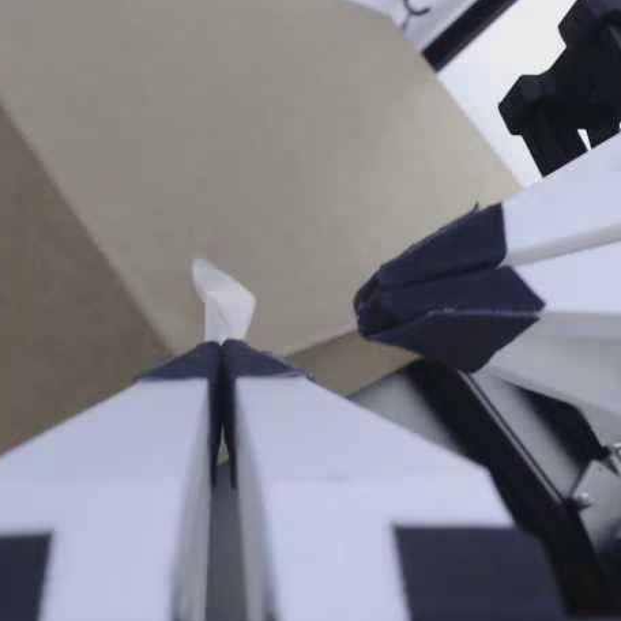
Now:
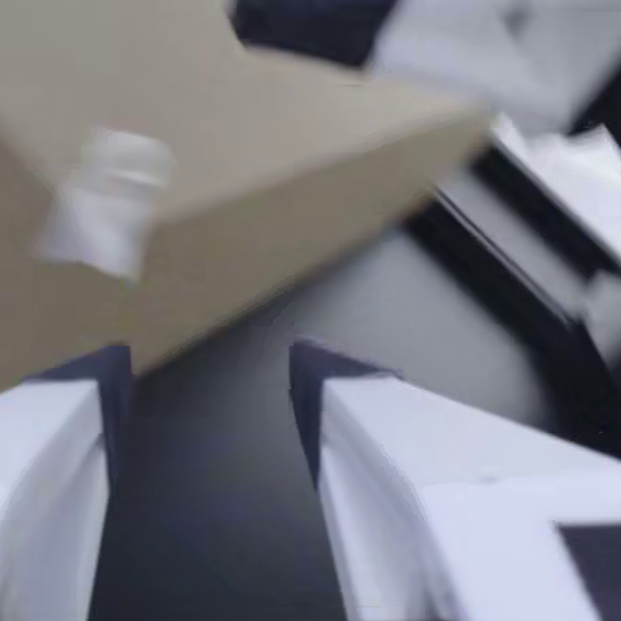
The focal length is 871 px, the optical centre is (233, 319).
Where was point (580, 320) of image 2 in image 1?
[570, 497]
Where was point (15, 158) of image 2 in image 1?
[117, 288]
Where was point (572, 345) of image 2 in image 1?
[561, 527]
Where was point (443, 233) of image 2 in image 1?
[446, 389]
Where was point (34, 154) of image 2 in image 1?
[140, 288]
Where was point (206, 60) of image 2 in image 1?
[296, 200]
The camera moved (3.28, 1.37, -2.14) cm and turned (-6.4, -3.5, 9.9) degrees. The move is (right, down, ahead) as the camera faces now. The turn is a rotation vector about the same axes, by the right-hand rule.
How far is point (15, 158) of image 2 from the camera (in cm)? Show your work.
Same point in image 1: (117, 288)
Lens distortion: small
Without the rotation = (117, 288) rotated by (6.4, 3.5, -9.9) degrees = (158, 207)
Disparity in x = 158 − 15 = 143 px
Pixels from centre = 158 − 233 = -75 px
Depth = (focal length × move right − pixels from centre × move ahead) / disparity = (871 × 3.28 − (-75) × (-2.14)) / 143 = (2856.88 − 160.5) / 143 = 2696.38 / 143 = 18.9 cm
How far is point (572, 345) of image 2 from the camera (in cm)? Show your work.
Same point in image 1: (561, 527)
Lens distortion: small
Without the rotation = (561, 527) rotated by (6.4, 3.5, -9.9) degrees = (640, 367)
Disparity in x = 640 − 572 = 68 px
Pixels from centre = 640 − 233 = 407 px
Depth = (focal length × move right − pixels from centre × move ahead) / disparity = (871 × 3.28 − 407 × (-2.14)) / 68 = (2856.88 − (-870.98)) / 68 = 3727.86 / 68 = 54.8 cm
